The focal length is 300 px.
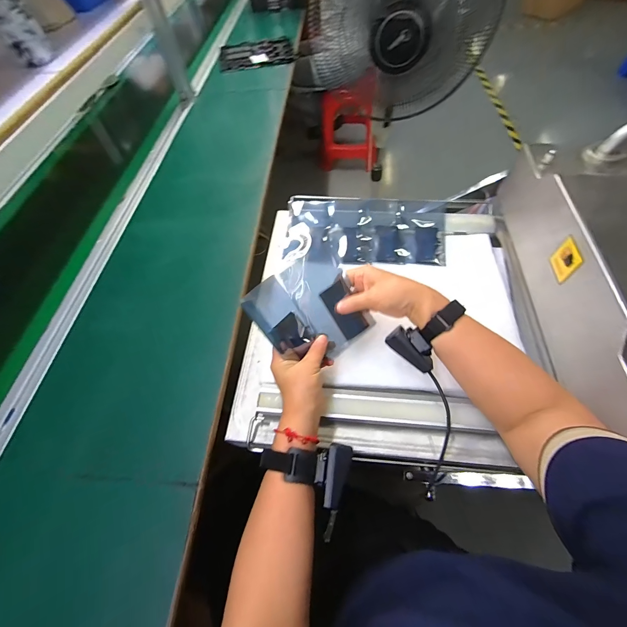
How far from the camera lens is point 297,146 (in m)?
1.727

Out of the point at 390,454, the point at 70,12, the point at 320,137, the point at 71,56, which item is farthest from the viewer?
the point at 320,137

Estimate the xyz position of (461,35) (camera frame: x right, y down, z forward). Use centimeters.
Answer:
(35.7, -67.1, 72.5)

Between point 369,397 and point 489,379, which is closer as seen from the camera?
point 489,379

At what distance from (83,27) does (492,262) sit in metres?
1.009

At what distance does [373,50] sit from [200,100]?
0.549 meters

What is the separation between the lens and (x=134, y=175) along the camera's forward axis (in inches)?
30.07

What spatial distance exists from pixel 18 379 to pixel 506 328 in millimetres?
773

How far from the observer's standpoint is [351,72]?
1467mm

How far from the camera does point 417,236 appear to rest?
59.3cm

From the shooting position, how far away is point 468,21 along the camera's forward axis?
70.2cm

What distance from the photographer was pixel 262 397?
0.441m

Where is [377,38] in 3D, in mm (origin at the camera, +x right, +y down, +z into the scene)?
(149, -636, 697)

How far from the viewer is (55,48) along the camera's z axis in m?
0.574

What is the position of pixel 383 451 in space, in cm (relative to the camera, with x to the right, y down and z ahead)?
(10.0, 19.8, 43.2)

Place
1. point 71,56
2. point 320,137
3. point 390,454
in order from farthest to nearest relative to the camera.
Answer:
point 320,137 > point 71,56 > point 390,454

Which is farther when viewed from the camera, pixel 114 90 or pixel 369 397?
pixel 114 90

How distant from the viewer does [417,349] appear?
0.401 metres

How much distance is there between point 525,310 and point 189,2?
219.8cm

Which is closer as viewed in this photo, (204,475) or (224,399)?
(204,475)

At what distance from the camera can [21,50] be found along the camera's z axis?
53.3 centimetres

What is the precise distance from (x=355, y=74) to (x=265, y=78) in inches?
27.08

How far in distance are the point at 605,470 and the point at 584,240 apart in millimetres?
283
